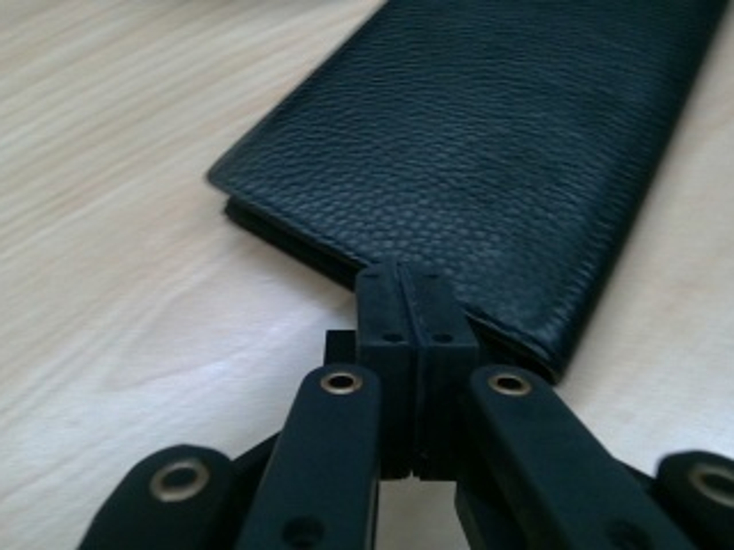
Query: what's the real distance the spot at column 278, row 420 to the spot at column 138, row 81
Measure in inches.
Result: 5.0
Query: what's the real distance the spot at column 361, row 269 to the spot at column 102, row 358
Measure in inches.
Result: 2.6
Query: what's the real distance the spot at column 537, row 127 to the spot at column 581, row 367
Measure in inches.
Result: 2.7
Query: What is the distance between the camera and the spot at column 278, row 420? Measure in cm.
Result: 10.9
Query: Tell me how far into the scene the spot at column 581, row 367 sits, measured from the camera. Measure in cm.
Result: 11.6
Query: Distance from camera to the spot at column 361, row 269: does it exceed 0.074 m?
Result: Yep
